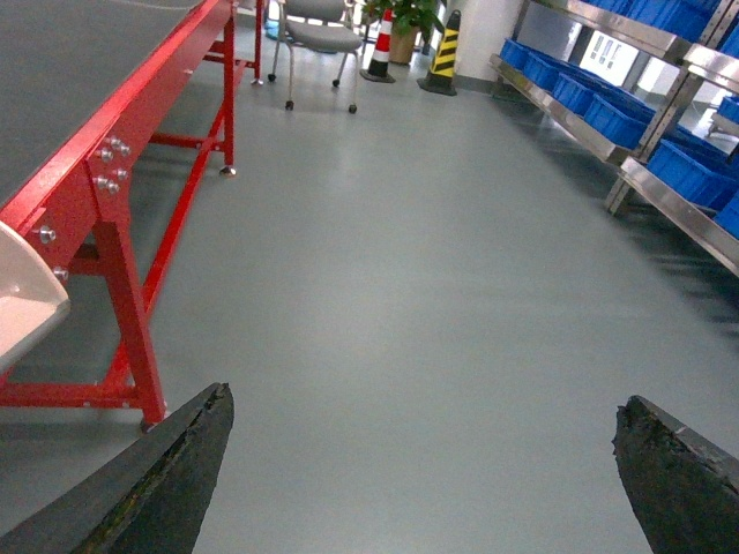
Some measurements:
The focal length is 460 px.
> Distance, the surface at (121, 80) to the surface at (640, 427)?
0.950m
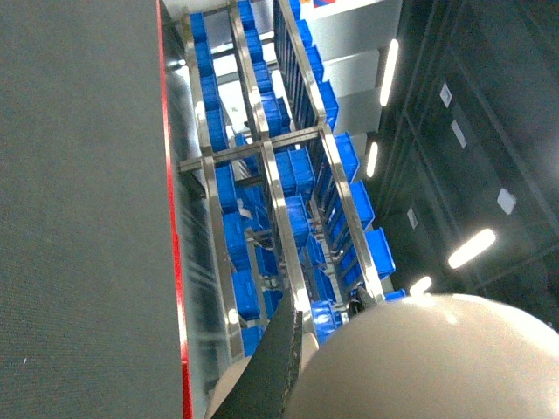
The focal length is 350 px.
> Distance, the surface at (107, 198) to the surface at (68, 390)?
0.219m
